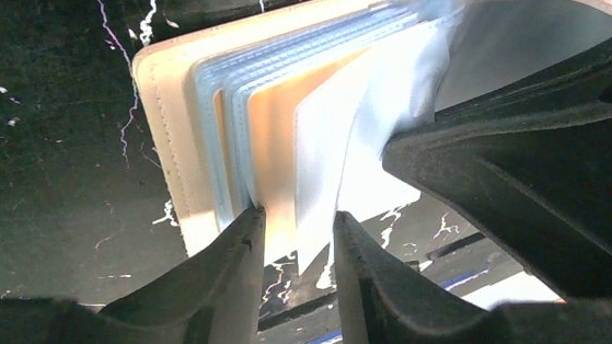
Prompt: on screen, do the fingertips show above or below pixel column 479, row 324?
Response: above

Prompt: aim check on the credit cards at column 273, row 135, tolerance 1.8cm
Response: no

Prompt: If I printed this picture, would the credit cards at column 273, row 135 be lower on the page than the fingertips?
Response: no

